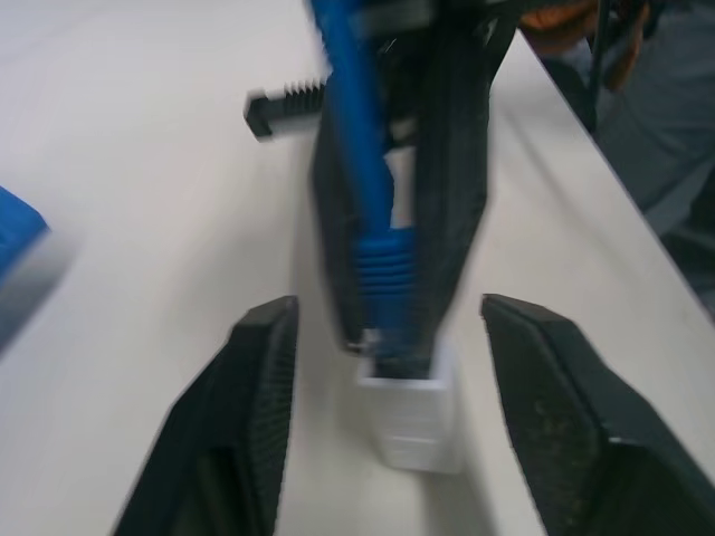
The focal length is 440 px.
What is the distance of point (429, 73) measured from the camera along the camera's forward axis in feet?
0.32

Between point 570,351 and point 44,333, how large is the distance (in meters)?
0.18

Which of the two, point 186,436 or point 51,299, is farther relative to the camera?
point 51,299

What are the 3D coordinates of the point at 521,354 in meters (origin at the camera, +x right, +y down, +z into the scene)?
(0.030, 0.016, 0.082)

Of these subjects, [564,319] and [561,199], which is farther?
[561,199]

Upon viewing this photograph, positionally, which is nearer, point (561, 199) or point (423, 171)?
point (423, 171)

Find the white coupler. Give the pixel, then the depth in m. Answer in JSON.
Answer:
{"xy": [412, 420], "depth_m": 0.103}

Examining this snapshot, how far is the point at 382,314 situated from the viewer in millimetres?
85

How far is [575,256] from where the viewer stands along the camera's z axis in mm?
174

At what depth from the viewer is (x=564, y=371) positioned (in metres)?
0.07

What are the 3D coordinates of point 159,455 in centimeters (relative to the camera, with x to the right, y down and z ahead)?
(-2.8, 2.6, 6.1)

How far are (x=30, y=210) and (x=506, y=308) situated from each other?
0.17 metres

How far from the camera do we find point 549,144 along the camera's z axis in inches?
8.86

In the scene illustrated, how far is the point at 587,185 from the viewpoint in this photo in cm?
20.3

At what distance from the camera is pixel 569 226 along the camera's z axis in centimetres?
18.6

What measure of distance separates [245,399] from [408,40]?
90mm

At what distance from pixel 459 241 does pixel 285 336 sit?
0.129ft

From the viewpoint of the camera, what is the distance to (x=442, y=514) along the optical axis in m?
0.11
